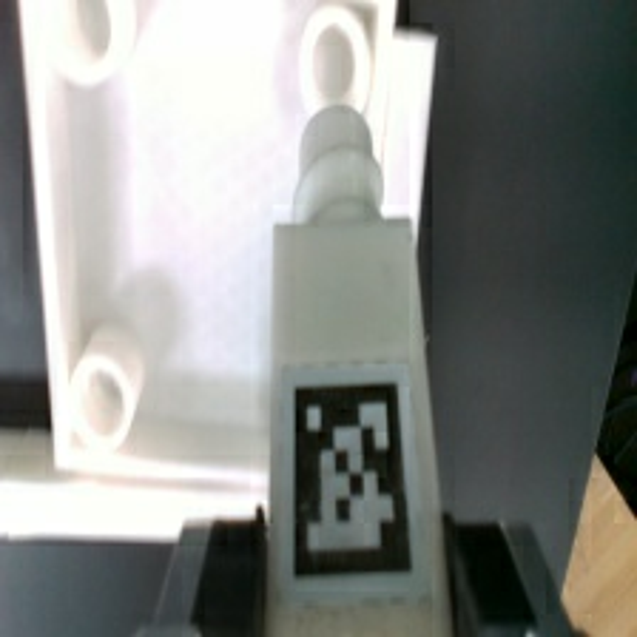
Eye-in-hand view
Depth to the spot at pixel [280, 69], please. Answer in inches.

around 9.3 inches

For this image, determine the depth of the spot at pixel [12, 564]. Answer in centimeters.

around 29.8 centimeters

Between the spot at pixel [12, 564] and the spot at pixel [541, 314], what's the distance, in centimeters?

around 35.8 centimeters

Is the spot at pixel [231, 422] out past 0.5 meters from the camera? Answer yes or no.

no

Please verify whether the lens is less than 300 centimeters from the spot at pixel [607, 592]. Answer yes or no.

yes

